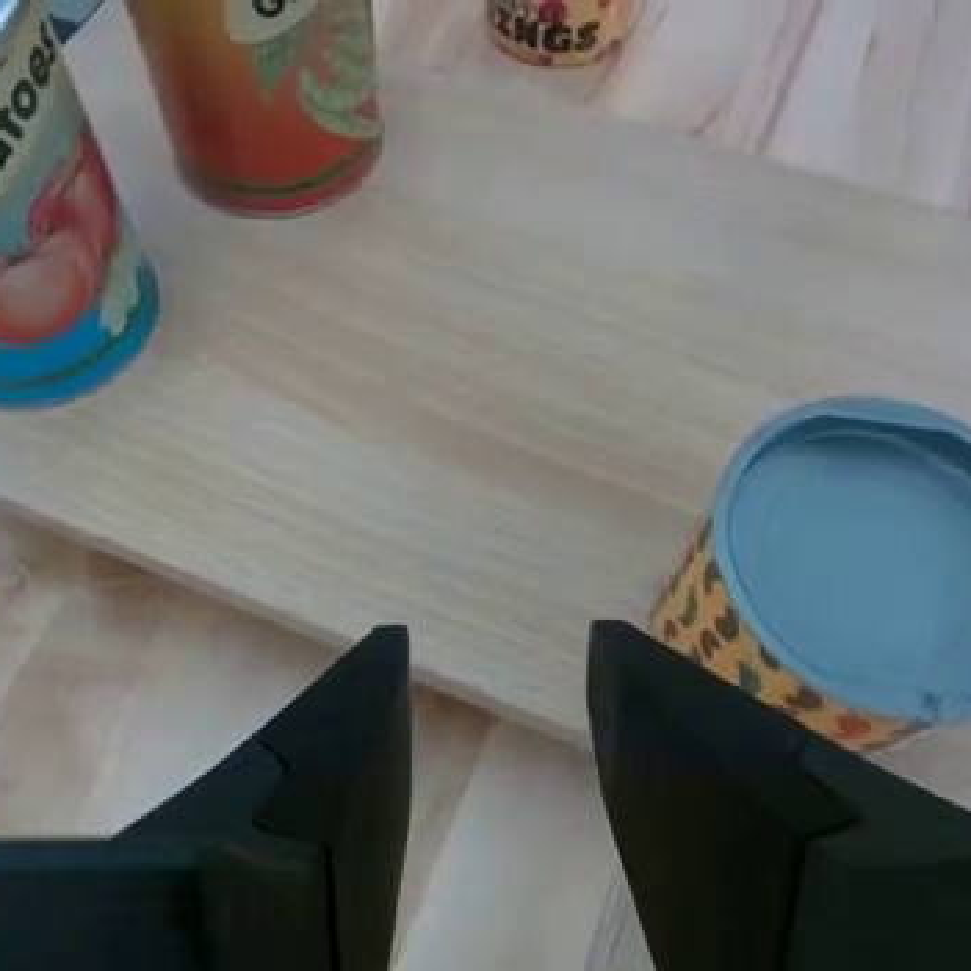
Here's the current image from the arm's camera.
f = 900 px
Pick the item nearer the photo's left edge: the orange can seen at <258, 100> or the patterned can seen at <894, 565>?
The orange can.
Reading this photo left to right like a line of text, which comes first, the orange can seen at <258, 100> or the patterned can seen at <894, 565>?
The orange can.
Treating the image as a 2D array with row 0 at the bottom, is the patterned can seen at <894, 565> in a higher-numbered row than the orange can seen at <258, 100>?
No.
Measuring distance in pixels from the image's bottom edge, which of the orange can seen at <258, 100> or the patterned can seen at <894, 565> is farther?
The orange can.
